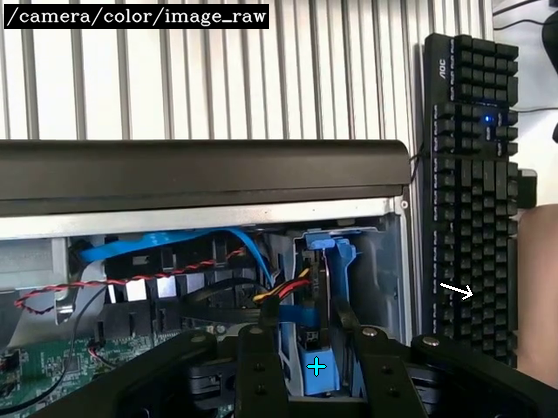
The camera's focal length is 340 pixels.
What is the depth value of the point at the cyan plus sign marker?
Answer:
Around 0.216 m
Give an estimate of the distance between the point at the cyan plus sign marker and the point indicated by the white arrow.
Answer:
Around 0.281 m
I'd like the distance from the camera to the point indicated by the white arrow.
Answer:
Around 0.407 m
